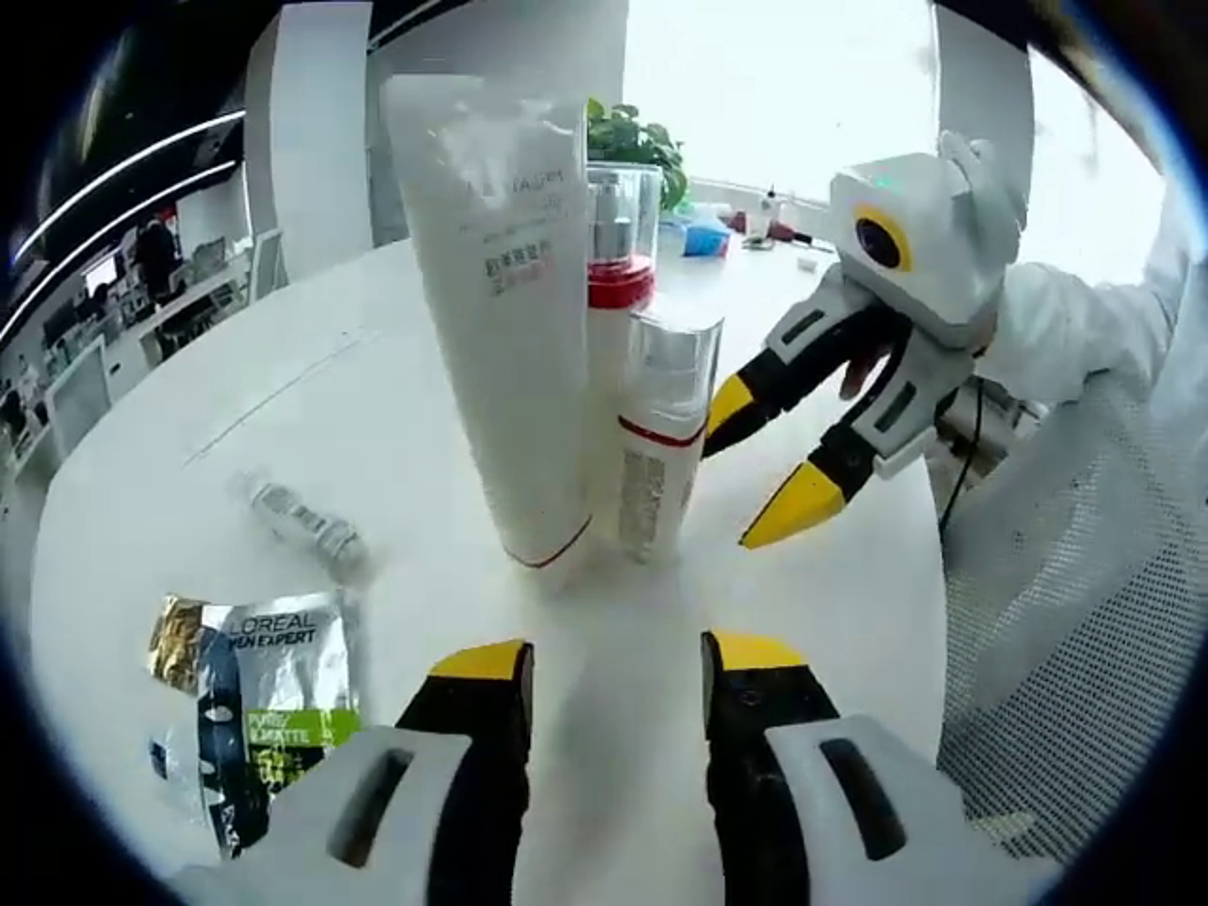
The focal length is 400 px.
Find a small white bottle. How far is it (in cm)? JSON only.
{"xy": [669, 385], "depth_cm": 12.3}
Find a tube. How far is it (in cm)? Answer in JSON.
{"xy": [487, 161], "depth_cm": 6.0}
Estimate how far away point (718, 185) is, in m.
1.776
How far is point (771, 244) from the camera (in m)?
0.915
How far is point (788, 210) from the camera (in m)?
1.144
